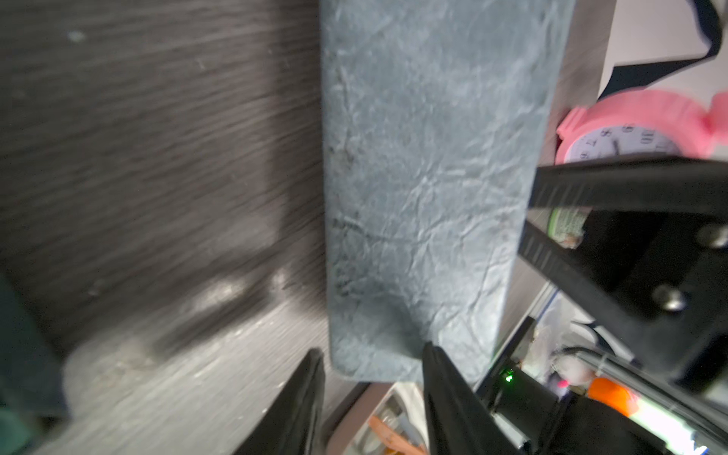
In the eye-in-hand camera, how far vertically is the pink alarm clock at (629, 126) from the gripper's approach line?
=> 5.5 centimeters up.
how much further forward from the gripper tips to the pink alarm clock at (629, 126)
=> 17.4 centimeters.
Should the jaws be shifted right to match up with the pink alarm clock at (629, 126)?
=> Yes.
